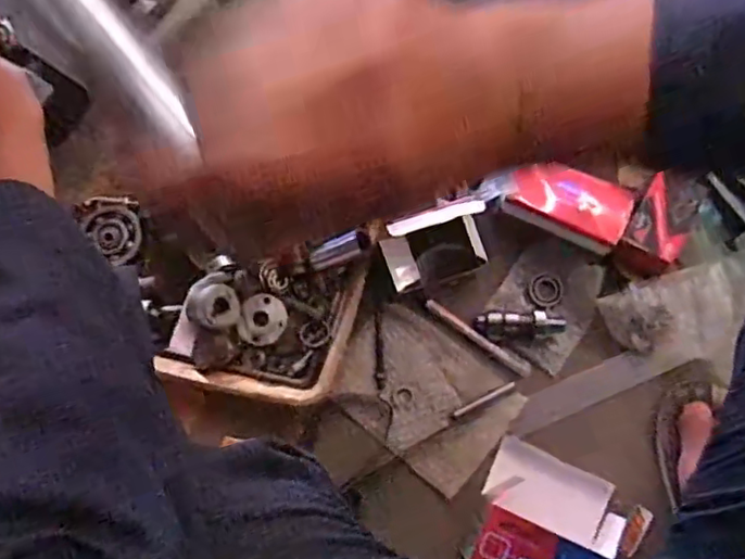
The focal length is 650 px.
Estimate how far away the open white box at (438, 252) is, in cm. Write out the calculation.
Opposite edges: (379, 246), (486, 208)
Real size ≈ 11.6 cm
Size in the image = sqrt((486 - 379)^2 + (246 - 208)^2) = 114 px
Distance from the camera = focal length * real size / size in the image = 650 * 11.6 / 114 = 66.1 cm
